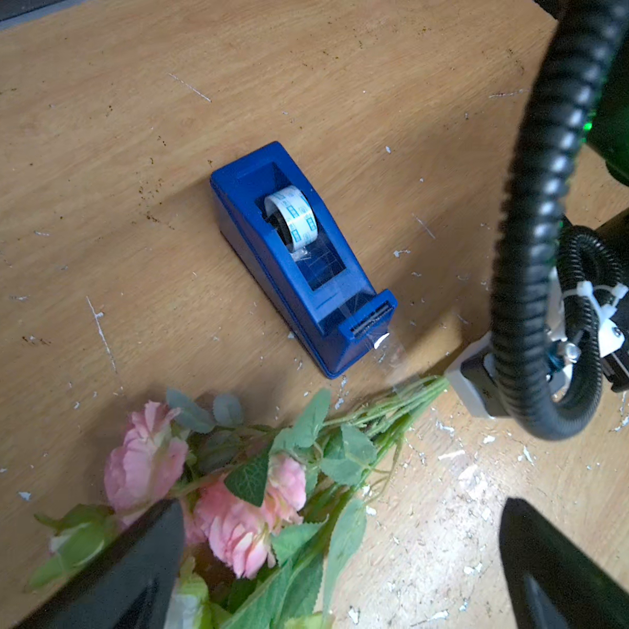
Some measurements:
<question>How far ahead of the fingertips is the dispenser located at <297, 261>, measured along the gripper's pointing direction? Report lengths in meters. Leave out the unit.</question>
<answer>0.167</answer>
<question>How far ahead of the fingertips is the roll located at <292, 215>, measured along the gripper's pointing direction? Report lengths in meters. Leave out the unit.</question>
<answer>0.167</answer>
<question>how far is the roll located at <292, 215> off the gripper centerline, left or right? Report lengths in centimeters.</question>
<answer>left by 2.5</answer>
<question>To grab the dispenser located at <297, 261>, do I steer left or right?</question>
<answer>left</answer>
